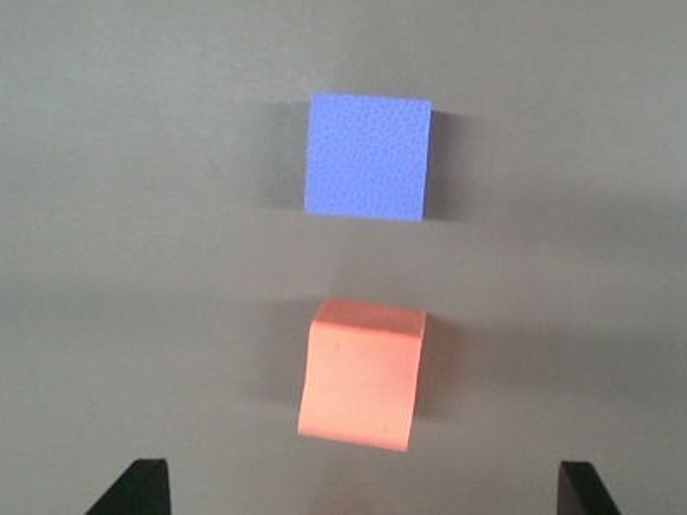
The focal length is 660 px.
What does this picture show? A blue cube and an orange-pink block sit on a plain grey surface, with two dark gripper tips showing at the bottom edge.
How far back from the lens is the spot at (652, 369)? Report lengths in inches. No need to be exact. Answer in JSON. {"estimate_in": 15}
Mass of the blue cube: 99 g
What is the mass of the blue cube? The blue cube has a mass of 99 g.
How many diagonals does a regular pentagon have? A regular pentagon has five diagonals.
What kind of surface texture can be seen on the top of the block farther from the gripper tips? It has a dimpled, pebbly texture.
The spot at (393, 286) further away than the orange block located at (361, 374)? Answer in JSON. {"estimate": true}
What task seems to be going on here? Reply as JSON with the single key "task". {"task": "positioning a gripper over two blocks, possibly to pick up or stack them"}
